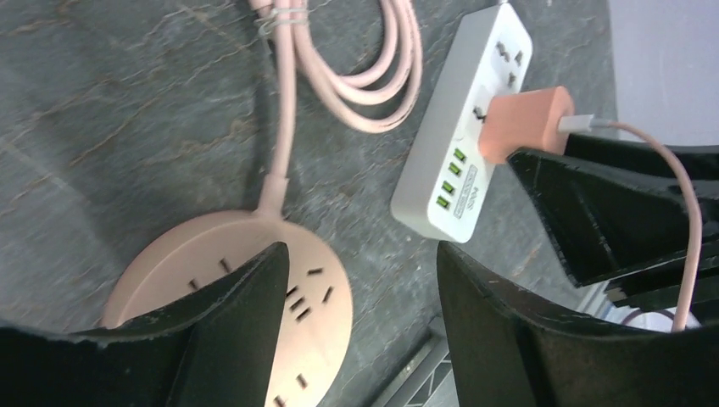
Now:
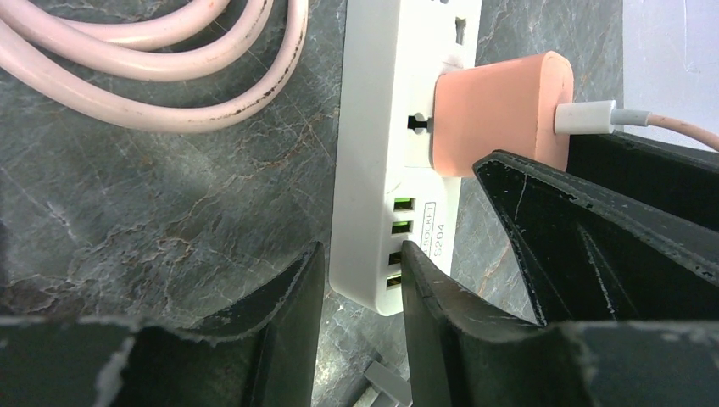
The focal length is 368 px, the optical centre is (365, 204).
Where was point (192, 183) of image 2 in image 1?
[354, 164]
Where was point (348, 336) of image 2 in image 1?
[421, 291]
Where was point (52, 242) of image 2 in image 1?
[294, 182]
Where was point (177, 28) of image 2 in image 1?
[367, 79]
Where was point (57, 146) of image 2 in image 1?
[304, 132]
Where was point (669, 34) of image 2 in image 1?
[654, 109]
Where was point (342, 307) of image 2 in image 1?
[419, 267]
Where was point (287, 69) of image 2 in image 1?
[410, 106]
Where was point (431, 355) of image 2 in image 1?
on the gripper
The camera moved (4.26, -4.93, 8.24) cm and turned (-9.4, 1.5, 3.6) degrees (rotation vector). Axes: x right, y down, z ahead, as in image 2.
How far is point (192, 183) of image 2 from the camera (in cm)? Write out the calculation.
Same point in image 1: (354, 164)
Lens distortion: small
Corrected for the turn = (354, 164) rotated by (9.4, -1.5, -3.6) degrees = (339, 102)
Shift in x = 339 − 192 = 147 px
Pixels from centre = 339 − 365 = -26 px
Depth = (focal length × move right − pixels from centre × move ahead) ÷ shift = (368 × 4.26 − (-26) × 8.24) ÷ 147 = (1567.68 − (-214.24)) ÷ 147 = 1781.92 ÷ 147 = 12.1 cm
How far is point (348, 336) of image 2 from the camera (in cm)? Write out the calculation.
Same point in image 1: (421, 291)
Lens distortion: small
Corrected for the turn = (421, 291) rotated by (9.4, -1.5, -3.6) degrees = (413, 226)
Shift in y = 226 − 336 = -110 px
Pixels from centre = 226 − 204 = 22 px
Depth = (focal length × move down − pixels from centre × move ahead) ÷ shift = (368 × (-4.93) − 22 × 8.24) ÷ (-110) = (-1814.24 − 181.28) ÷ (-110) = -1995.52 ÷ (-110) = 18.1 cm
